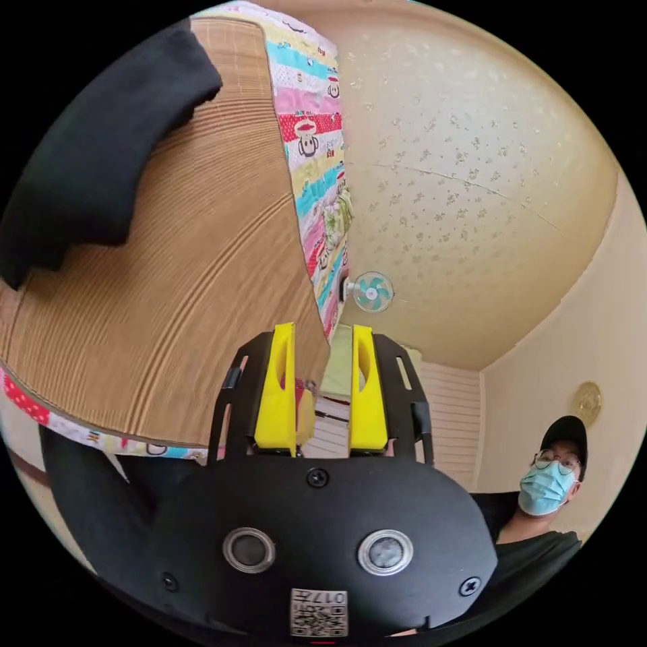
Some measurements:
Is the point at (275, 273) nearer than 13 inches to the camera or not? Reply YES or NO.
NO
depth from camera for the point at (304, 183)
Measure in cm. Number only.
57.9
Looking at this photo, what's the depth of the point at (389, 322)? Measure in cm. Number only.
210.0
